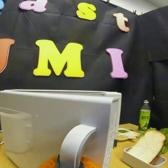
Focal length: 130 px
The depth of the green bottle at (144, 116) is 25 in.
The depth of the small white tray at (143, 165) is 10 in.
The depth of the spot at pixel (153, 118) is 42 in.
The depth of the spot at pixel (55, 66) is 33 in.
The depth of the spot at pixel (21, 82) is 28 in.
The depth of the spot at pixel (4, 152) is 13 in.
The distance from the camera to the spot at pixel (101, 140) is 5 in.
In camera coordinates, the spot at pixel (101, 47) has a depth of 39 in.
